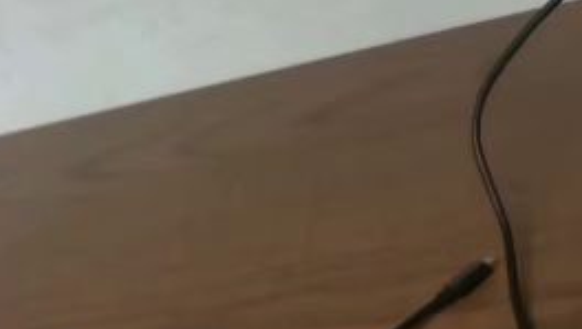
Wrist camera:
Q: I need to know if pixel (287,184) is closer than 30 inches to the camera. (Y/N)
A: Y
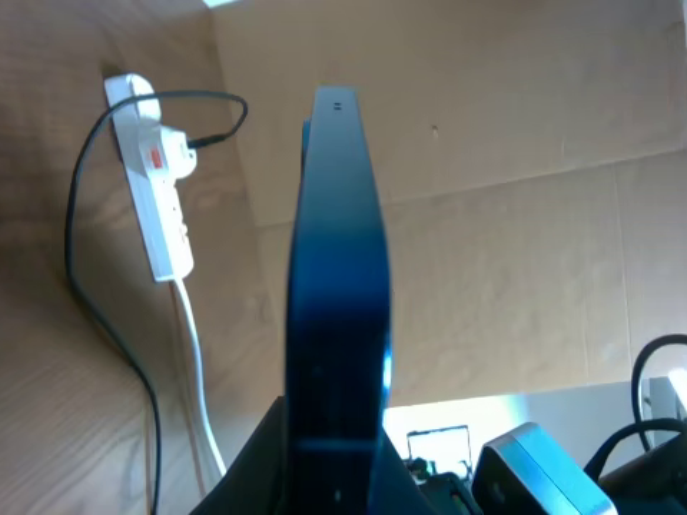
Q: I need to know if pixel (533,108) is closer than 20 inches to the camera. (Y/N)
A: N
